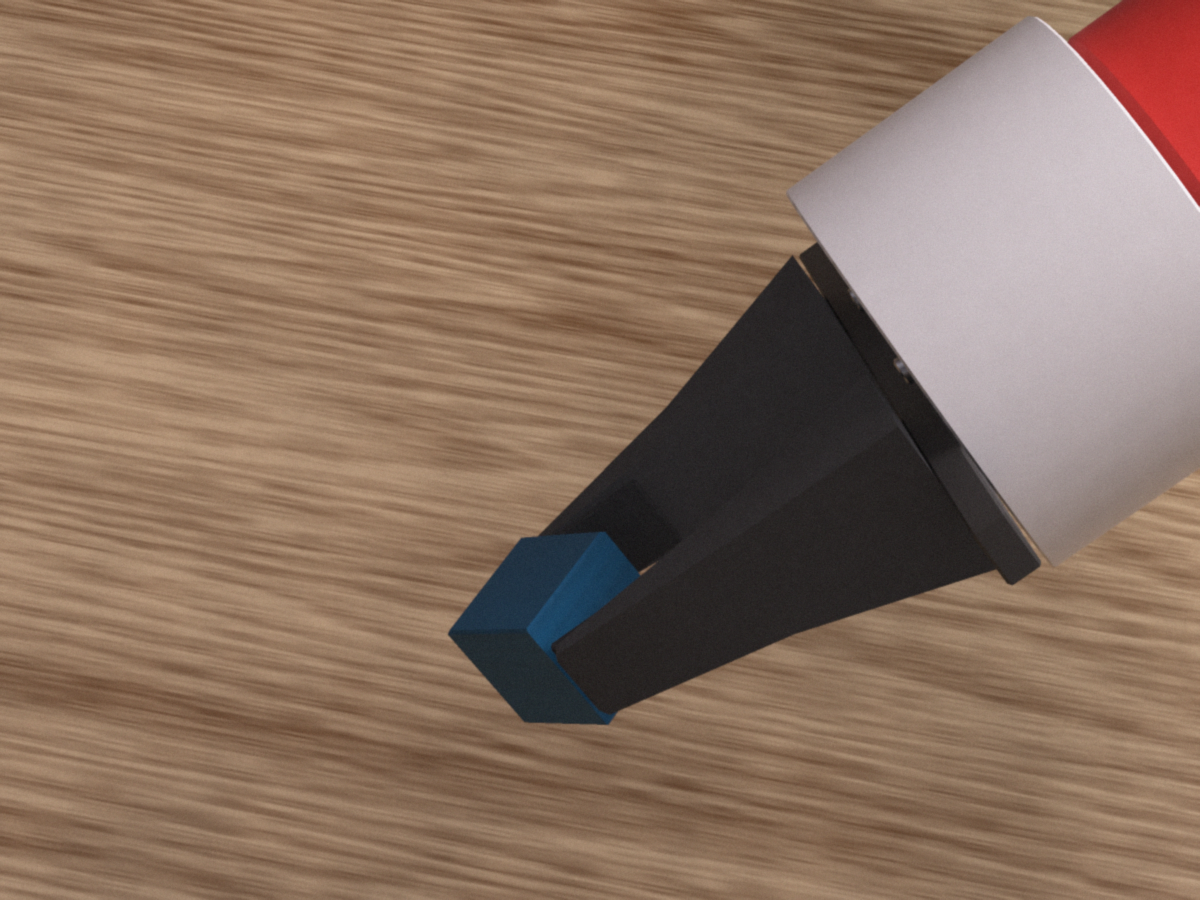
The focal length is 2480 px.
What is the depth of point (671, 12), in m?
0.756
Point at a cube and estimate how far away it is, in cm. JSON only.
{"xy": [537, 617], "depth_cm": 41.2}
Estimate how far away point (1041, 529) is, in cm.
39.4
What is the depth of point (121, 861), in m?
0.608
